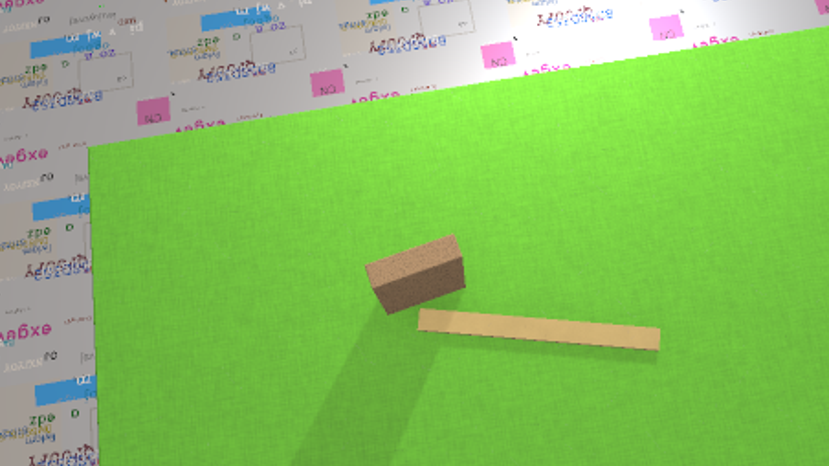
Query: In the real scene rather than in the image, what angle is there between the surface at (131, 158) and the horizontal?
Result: 0°.
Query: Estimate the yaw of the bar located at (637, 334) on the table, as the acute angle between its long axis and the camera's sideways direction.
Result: 6°.
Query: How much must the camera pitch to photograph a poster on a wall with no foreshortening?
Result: 74°.
